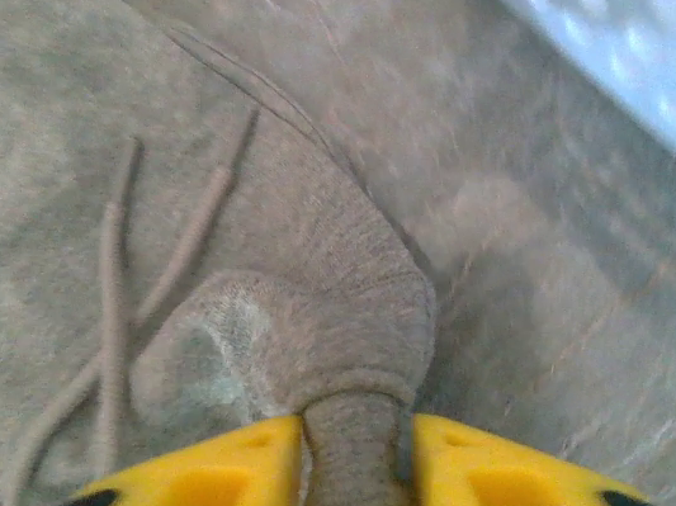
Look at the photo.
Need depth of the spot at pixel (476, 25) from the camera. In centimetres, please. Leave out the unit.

14.5

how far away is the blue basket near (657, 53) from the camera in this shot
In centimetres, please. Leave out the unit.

9.5

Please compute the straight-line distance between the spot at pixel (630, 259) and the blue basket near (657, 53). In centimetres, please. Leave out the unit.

5.6

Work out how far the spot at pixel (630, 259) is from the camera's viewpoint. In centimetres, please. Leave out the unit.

12.9

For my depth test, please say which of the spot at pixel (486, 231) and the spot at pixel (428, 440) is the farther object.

spot at pixel (486, 231)

